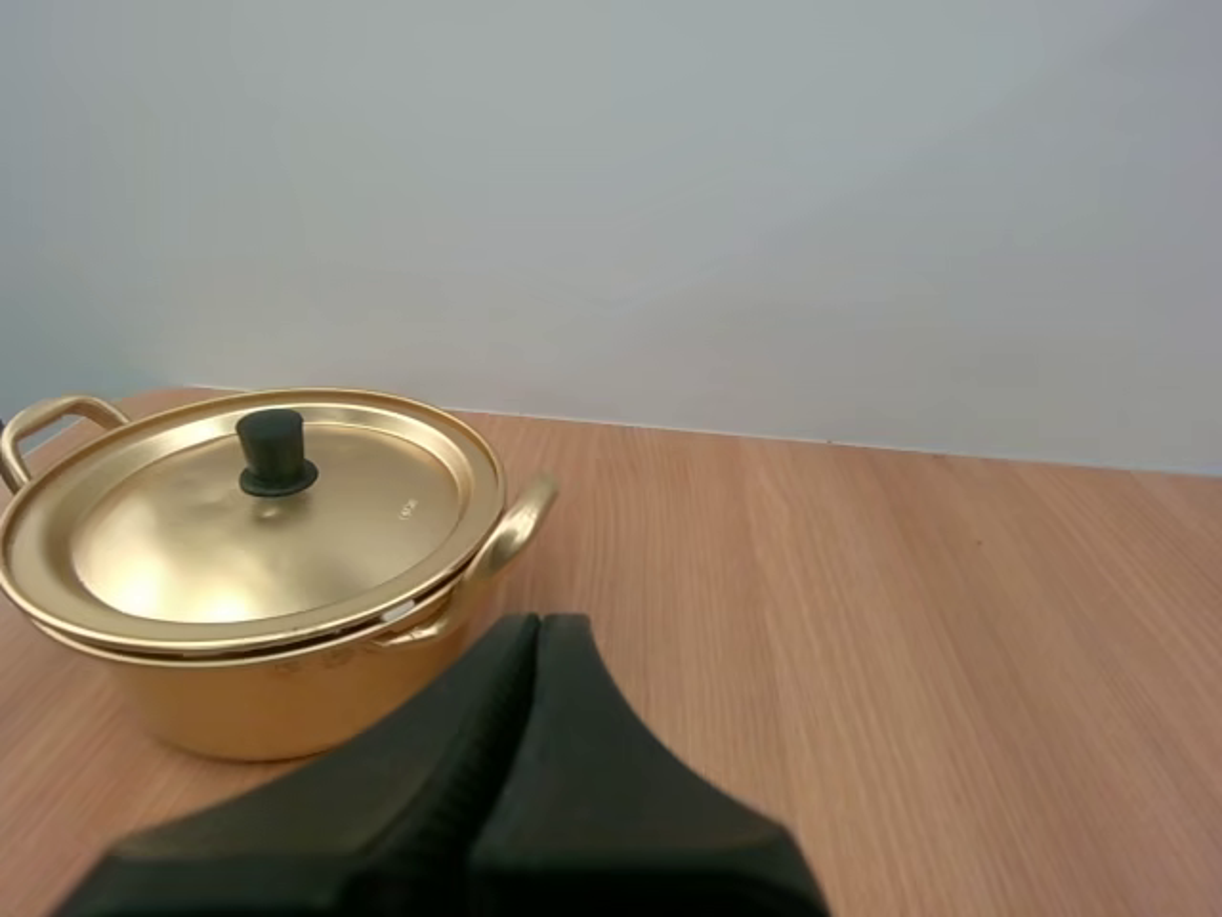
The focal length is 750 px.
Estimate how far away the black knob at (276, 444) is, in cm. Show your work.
True span ≈ 3.2 cm
Edge pixels: (274, 408), (280, 496)
Span in pixels = √((280 - 274)² + (496 - 408)²) = 88 px
Distance from the camera = focal length · true span / span in pixels = 750 · 3.2 / 88 = 27.3 cm
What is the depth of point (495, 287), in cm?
46.4
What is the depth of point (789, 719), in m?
0.294
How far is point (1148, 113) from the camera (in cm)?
39.7
